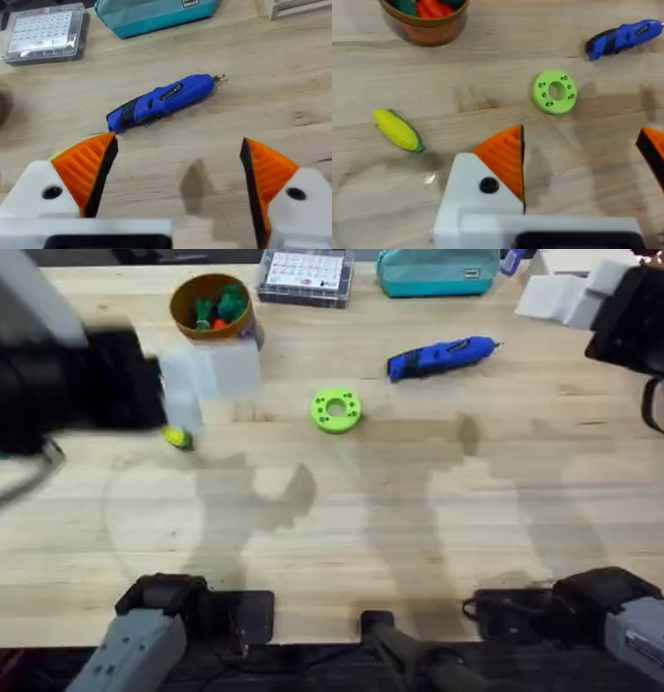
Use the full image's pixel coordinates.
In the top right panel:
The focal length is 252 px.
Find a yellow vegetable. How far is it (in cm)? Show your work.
Pixel: (398, 130)
Opposite edges: (374, 110), (422, 151)
Size in pixels = √((422 - 374)² + (151 - 110)²) = 63 px
True size ≈ 9.5 cm
Depth = focal length × true size / size in pixels = 252 × 9.5 / 63 = 38.0 cm
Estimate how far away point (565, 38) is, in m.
0.537
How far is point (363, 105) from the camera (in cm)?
39.9
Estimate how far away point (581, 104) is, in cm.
51.9
